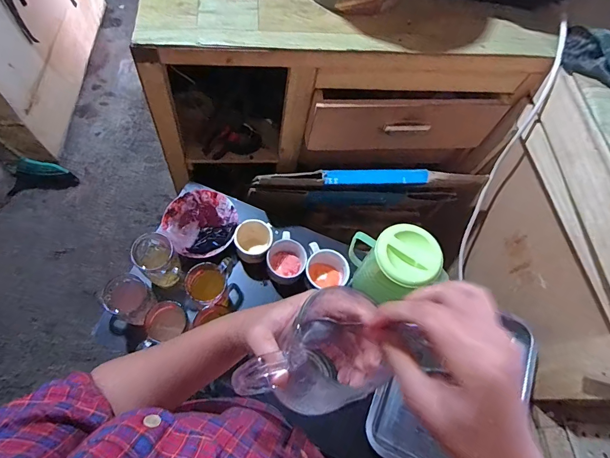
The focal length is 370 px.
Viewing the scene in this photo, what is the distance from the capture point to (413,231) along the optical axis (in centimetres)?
63.2

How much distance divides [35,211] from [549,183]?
1.949 m

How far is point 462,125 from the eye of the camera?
34.02 inches

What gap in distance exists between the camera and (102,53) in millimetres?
2119

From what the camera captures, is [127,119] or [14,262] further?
[127,119]

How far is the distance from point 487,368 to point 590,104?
69.4cm

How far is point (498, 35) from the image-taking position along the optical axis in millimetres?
743

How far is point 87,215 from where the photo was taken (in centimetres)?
159.3

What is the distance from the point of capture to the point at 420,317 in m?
0.224

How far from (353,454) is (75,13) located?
89.66 inches

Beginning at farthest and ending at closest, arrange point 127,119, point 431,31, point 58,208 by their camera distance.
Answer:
point 127,119 > point 58,208 > point 431,31

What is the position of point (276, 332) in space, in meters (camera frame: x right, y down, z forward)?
(-0.025, 0.088, 0.312)

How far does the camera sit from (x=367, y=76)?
28.83 inches

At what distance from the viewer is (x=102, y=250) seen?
1554 mm

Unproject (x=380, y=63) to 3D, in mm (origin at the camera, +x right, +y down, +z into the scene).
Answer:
(140, -314, 711)

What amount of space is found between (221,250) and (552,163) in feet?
2.206

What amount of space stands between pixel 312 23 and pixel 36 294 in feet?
5.058

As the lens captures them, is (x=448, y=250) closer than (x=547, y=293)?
No

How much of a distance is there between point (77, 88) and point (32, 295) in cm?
109.9

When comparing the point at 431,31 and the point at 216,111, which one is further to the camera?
the point at 216,111

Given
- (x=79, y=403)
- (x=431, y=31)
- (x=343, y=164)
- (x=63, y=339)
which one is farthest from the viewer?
(x=63, y=339)

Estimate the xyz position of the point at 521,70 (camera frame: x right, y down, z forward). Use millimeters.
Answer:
(418, -309, 755)

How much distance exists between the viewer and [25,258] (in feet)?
4.931
